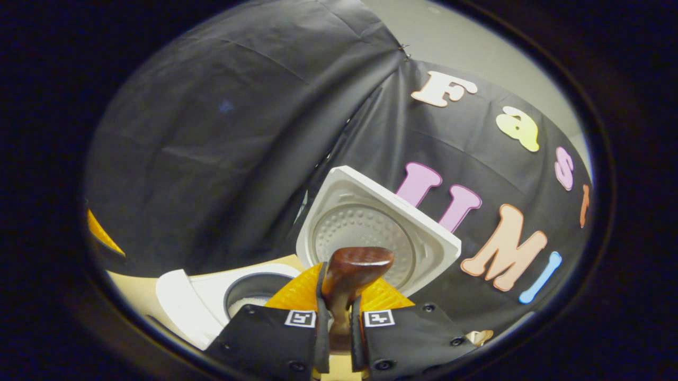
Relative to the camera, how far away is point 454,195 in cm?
45.9

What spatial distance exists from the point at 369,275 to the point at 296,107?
2.021ft

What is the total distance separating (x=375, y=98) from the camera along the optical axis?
0.599 metres

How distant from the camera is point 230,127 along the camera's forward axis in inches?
16.02

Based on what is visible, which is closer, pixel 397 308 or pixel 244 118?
pixel 397 308

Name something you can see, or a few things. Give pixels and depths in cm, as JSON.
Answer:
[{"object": "spoon", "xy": [349, 275], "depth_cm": 6.7}]

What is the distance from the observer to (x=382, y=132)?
23.43 inches

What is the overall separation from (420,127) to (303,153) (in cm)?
45.1

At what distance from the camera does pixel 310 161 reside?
0.575 metres

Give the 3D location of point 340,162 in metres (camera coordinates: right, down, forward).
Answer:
(0.006, -0.135, 0.597)

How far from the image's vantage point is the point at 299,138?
0.552 m

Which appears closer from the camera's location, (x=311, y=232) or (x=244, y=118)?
(x=311, y=232)

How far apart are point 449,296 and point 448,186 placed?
0.452 metres

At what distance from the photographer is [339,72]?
470mm

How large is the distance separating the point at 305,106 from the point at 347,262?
60.7cm

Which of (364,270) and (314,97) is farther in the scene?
(314,97)

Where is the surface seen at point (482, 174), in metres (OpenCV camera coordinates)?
(0.484, -0.079, 0.410)

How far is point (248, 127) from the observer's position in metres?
0.450
